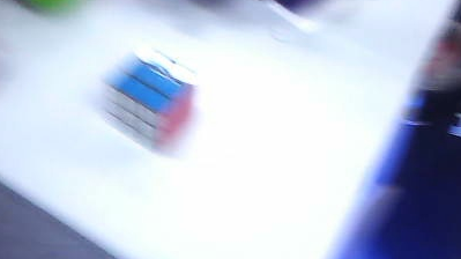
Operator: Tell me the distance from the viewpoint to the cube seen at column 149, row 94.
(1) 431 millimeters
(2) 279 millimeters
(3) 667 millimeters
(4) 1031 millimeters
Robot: (1)
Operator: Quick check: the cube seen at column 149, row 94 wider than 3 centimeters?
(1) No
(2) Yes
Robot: (2)
